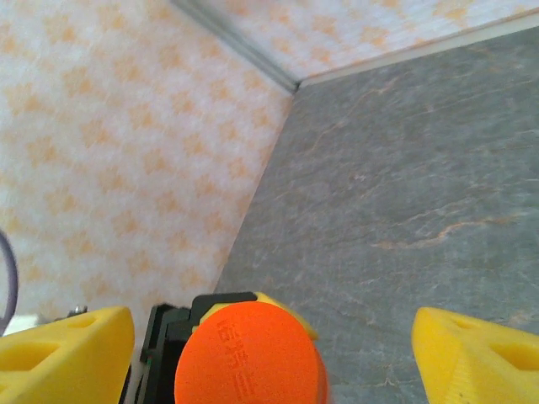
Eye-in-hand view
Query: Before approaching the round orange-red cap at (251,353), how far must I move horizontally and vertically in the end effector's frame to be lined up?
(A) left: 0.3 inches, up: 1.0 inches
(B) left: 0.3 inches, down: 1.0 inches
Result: (B)
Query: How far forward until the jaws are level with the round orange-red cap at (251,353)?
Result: 0.4 inches
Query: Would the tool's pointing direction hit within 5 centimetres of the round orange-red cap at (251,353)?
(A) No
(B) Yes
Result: (B)
